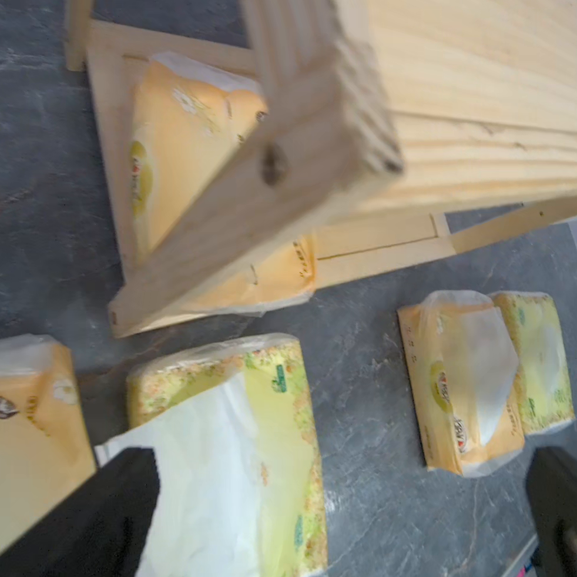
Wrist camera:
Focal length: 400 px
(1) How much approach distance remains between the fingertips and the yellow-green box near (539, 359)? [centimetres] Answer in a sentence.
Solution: The approach depth from the fingertips to the yellow-green box near (539, 359) is about 24.0 centimetres.
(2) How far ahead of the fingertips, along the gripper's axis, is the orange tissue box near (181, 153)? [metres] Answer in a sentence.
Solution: Moving straight along its axis, the tool tip reaches the level of the orange tissue box near (181, 153) after 0.149 metres.
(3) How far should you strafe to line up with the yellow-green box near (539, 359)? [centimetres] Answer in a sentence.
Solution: To line the gripper up with the yellow-green box near (539, 359), it needs to move 20.3 centimetres right.
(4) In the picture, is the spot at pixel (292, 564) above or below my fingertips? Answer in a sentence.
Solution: The spot at pixel (292, 564) appears below the fingertips in the picture.
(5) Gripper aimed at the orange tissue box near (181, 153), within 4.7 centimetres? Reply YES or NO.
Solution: NO
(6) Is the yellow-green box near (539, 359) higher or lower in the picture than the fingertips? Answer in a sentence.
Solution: The yellow-green box near (539, 359) is higher in the picture.
